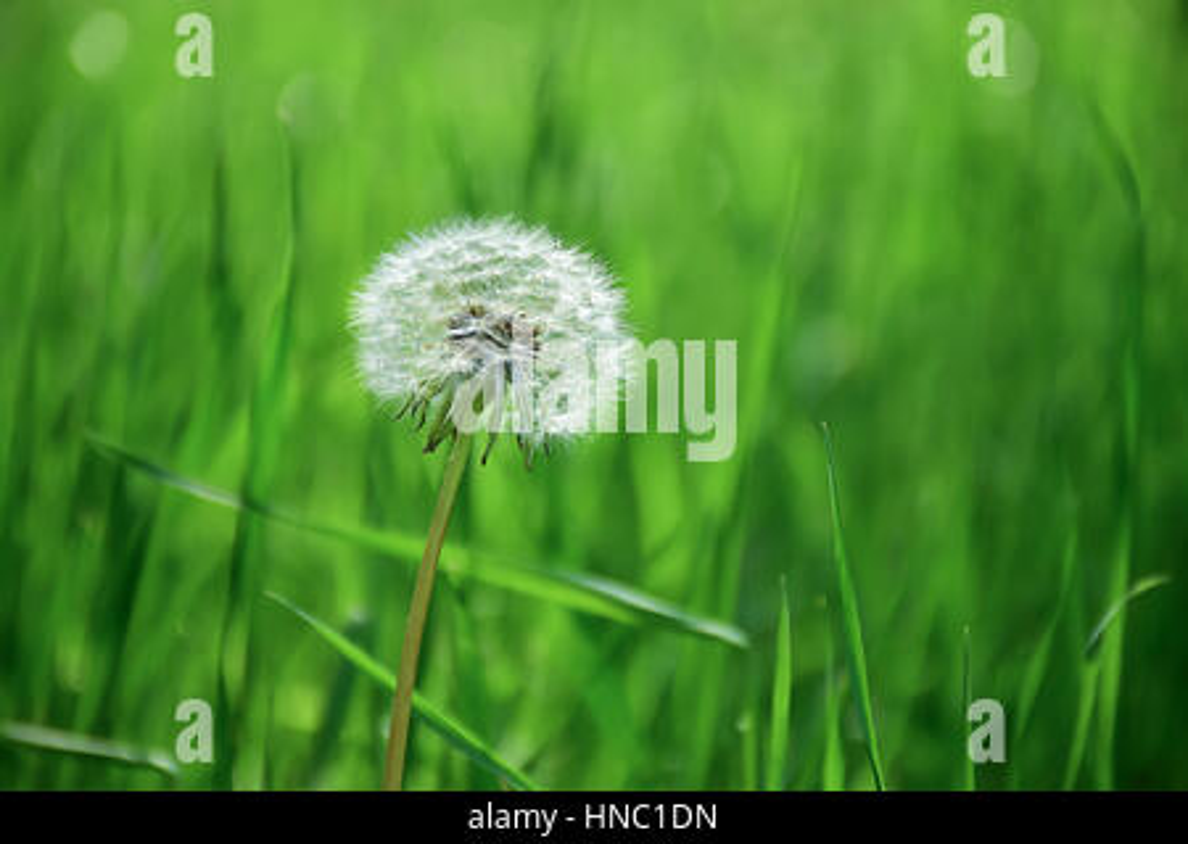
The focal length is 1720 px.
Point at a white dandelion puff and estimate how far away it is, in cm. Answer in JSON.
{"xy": [492, 333], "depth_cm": 26.2}
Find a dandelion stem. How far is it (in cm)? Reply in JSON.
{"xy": [421, 615], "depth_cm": 24.5}
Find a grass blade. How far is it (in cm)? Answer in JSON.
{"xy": [463, 563], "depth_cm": 31.9}
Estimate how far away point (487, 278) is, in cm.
27.6
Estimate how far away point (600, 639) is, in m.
0.350
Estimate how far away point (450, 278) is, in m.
0.276
